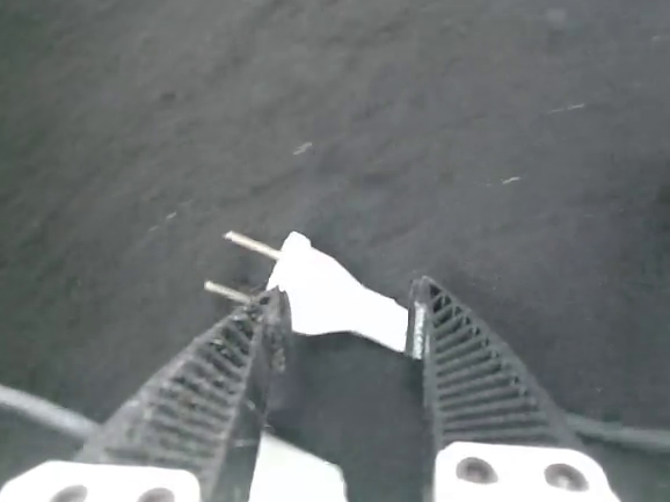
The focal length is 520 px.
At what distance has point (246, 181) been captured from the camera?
138 mm

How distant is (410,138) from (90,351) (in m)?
0.100

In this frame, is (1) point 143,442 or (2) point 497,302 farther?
(2) point 497,302

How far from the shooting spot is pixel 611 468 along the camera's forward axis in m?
0.142

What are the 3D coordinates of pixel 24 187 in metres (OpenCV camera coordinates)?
(-0.079, -0.016, 0.134)

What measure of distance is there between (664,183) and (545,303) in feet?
0.158

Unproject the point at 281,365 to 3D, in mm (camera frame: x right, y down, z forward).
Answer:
(-13, 28, 129)

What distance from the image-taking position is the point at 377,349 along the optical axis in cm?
13.9

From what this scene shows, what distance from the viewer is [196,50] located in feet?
0.453

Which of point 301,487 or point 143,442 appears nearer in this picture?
point 143,442

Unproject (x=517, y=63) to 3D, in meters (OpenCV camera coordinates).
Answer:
(0.051, -0.052, 0.145)

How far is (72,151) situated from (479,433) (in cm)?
11.7

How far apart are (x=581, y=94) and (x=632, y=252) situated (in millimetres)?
46

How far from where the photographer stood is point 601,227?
145 mm

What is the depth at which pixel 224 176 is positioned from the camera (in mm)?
138

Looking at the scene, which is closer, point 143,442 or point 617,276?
point 143,442

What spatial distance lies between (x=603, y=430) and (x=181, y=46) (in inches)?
5.95

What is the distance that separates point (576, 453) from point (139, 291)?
0.104 m

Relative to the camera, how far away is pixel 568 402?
0.141 meters

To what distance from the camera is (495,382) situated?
0.097 metres

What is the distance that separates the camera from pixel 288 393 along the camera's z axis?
137 millimetres
